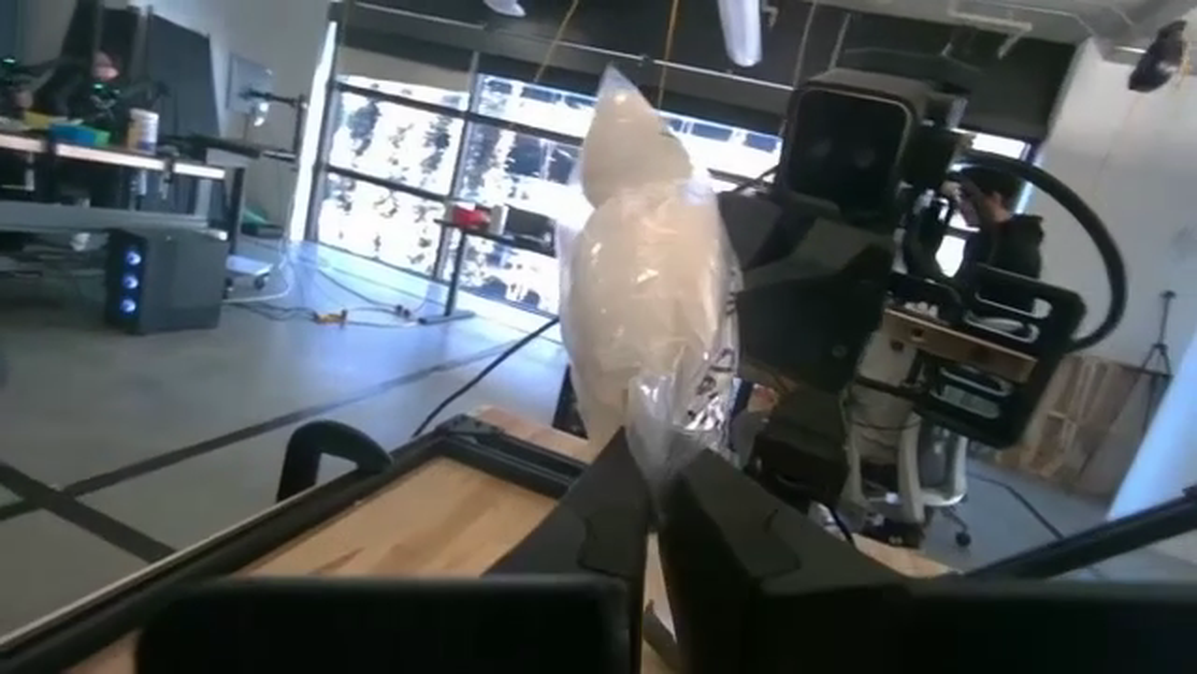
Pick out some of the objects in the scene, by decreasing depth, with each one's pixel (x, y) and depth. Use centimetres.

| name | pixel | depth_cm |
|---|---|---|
| black tripod | [1156, 366] | 370.5 |
| white bottle | [143, 135] | 303.2 |
| black computer tower | [154, 281] | 299.3 |

